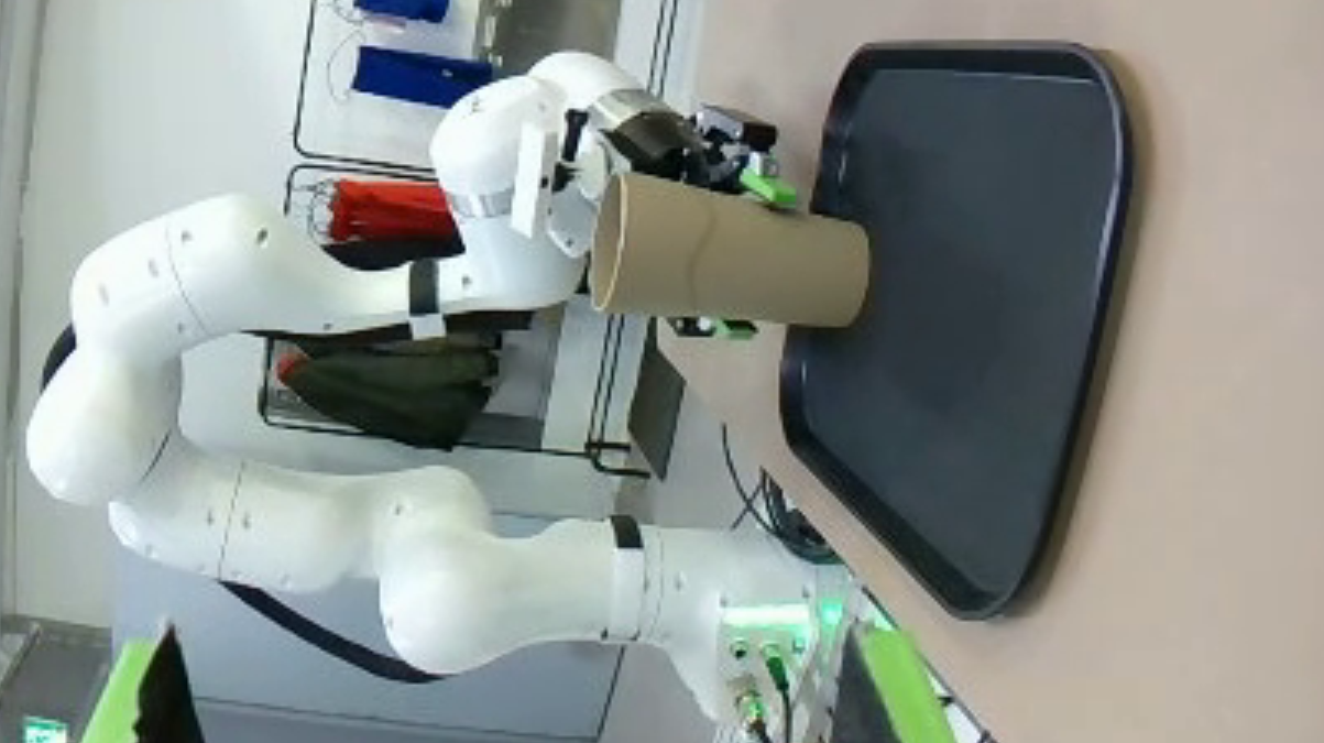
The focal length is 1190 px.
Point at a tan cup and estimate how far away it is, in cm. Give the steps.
Location: (681, 249)
Endpoints: (726, 314), (735, 196)
Size in the image = sqrt((735 - 726)^2 + (314 - 196)^2) = 118 px
Actual size ≈ 7.0 cm
Distance = focal length * actual size / size in the image = 1190 * 7.0 / 118 = 70.6 cm
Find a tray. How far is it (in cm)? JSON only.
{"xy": [982, 160], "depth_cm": 56.7}
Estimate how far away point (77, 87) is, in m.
4.32
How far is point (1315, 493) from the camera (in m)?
0.32
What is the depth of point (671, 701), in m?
3.73
